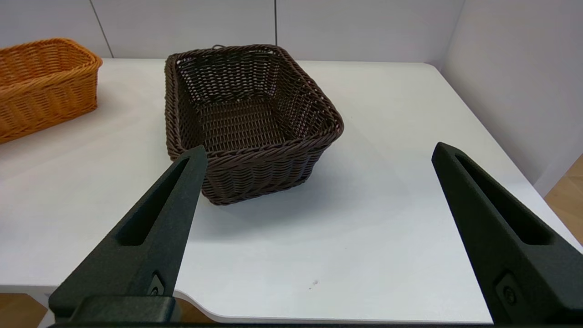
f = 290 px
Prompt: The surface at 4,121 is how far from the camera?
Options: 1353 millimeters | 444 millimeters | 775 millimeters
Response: 444 millimeters

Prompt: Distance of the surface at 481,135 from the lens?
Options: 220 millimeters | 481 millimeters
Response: 481 millimeters

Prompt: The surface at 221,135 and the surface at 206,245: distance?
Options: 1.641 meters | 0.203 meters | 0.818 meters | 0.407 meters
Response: 0.203 meters

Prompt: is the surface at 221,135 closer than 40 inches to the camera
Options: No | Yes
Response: Yes

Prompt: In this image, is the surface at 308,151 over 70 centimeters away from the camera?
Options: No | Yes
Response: No

